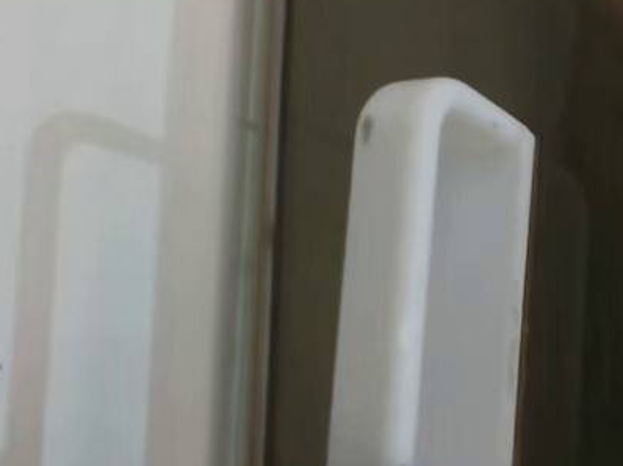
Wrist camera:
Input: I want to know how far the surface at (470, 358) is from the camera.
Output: Approx. 0.143m
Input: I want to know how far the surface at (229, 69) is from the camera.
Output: Approx. 0.199m
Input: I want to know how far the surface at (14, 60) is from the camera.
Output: Approx. 0.152m
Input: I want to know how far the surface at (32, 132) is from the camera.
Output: Approx. 0.154m
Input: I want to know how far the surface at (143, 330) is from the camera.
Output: Approx. 0.171m
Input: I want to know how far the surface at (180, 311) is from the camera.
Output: Approx. 0.180m
